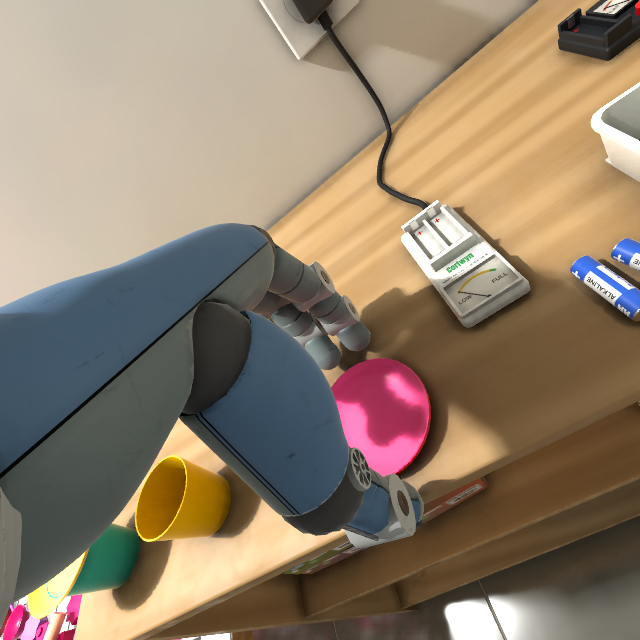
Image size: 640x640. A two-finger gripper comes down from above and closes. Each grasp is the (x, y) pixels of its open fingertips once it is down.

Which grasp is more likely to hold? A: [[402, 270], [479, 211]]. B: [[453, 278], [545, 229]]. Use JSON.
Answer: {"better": "A", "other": "finger_hits_object"}

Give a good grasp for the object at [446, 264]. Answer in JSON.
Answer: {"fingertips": [[418, 285], [500, 238]]}

